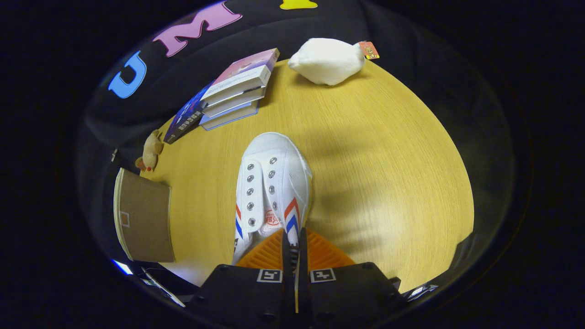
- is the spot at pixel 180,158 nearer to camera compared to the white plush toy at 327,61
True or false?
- false
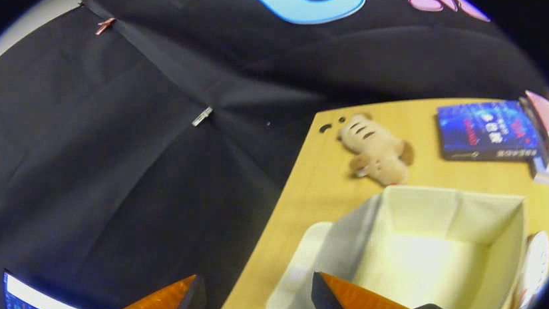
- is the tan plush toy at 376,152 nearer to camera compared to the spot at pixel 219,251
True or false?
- true
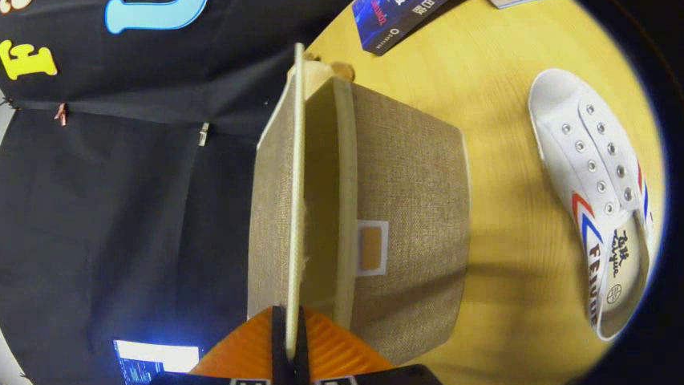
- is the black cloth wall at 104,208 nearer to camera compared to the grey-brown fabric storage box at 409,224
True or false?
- false
